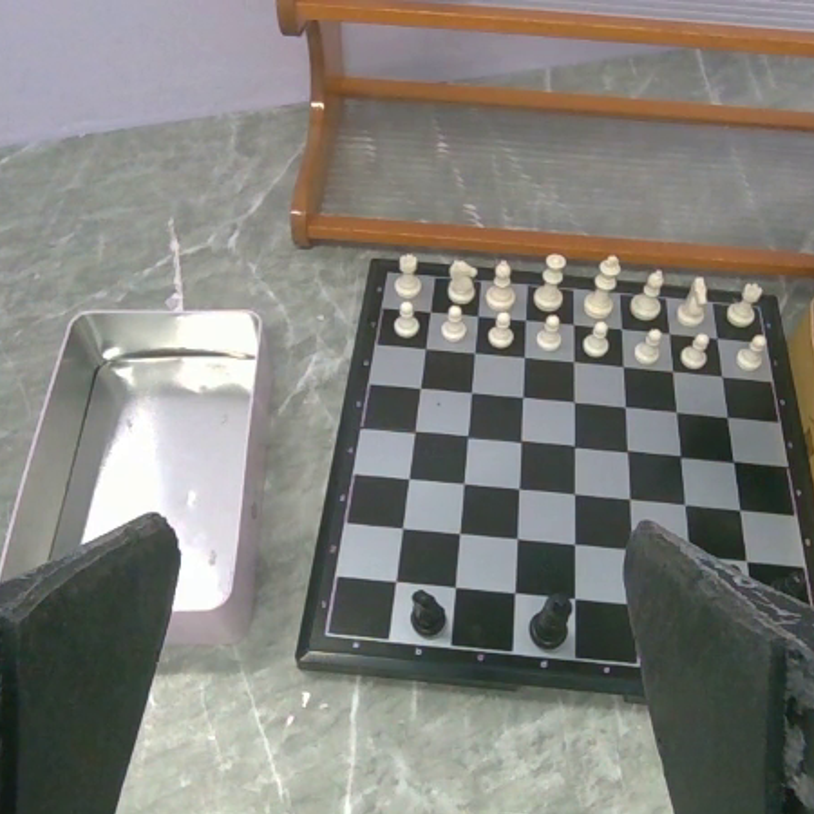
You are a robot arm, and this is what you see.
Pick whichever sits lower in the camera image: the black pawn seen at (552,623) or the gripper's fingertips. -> The black pawn seen at (552,623)
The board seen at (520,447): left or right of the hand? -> Right
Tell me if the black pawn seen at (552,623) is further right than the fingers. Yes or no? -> Yes
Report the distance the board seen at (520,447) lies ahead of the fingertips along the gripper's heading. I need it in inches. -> About 8.2 inches
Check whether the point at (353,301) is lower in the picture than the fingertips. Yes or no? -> No
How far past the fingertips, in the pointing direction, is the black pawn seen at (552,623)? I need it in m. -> About 0.094 metres
